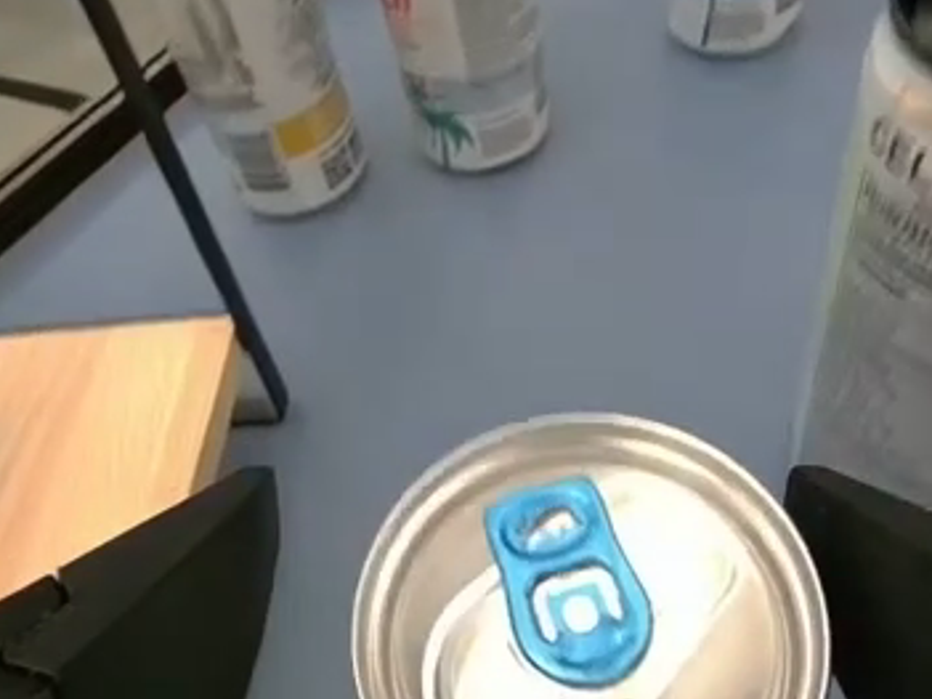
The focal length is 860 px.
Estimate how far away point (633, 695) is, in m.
0.089
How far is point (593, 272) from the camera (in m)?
0.312
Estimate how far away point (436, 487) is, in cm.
10.4
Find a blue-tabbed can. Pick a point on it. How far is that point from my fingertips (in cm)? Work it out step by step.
Where the fingertips would meet: at (531, 508), depth ≈ 11.0 cm
Blue-tabbed can: at (582, 644), depth ≈ 9.2 cm
Forward = object depth − fingertip depth = 9.2 − 11.0 = -1.8 cm
Right of the fingertips ≈ 0.4 cm
Down from the fingertips ≈ 1.2 cm
Straight-line distance = √(forward² + right² + down²) = √((-1.8)² + 0.4² + 1.2²) = 2.2 cm
